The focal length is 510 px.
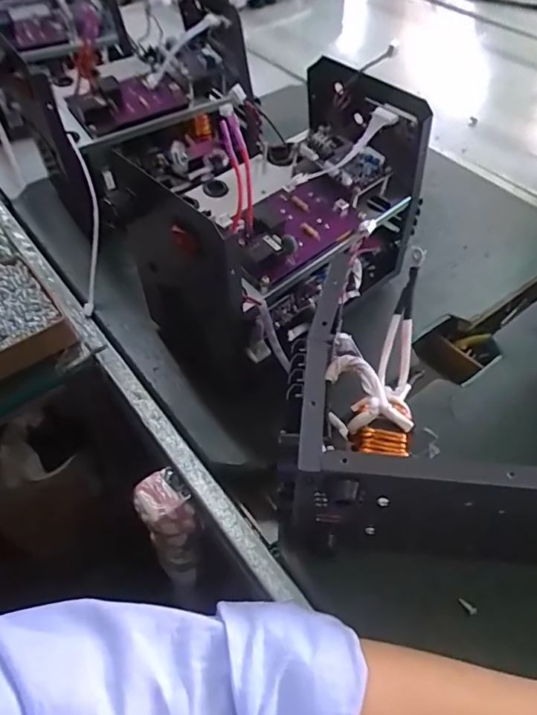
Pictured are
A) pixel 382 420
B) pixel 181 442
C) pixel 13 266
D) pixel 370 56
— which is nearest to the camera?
pixel 382 420

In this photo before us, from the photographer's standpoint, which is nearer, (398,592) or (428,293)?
(398,592)

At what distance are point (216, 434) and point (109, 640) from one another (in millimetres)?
259

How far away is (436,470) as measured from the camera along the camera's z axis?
0.330 meters

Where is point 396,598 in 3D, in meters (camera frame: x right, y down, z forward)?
(0.104, 0.196, 0.416)

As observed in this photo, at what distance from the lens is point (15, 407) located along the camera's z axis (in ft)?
1.873

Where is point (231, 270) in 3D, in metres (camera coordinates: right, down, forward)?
(-0.028, -0.067, 0.395)

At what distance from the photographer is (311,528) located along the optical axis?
0.426 m

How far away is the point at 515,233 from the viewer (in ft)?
2.333

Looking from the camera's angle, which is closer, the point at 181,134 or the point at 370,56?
the point at 181,134

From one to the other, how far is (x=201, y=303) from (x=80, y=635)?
10.90 inches

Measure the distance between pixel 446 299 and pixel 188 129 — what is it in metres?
0.407

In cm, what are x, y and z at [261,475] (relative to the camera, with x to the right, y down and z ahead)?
(-0.7, 11.3, 49.1)

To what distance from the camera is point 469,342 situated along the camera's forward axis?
652 millimetres

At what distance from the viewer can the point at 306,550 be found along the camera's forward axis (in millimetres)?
432

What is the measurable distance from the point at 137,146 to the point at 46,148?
10.8 centimetres

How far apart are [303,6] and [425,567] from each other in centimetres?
134.4

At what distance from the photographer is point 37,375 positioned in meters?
0.561

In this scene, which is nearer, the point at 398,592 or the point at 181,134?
the point at 398,592

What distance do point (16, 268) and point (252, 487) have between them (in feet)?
1.246

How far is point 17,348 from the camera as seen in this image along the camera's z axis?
21.21 inches

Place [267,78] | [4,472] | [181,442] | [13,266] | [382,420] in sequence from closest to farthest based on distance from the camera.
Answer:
[382,420], [181,442], [13,266], [4,472], [267,78]

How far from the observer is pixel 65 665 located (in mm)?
252
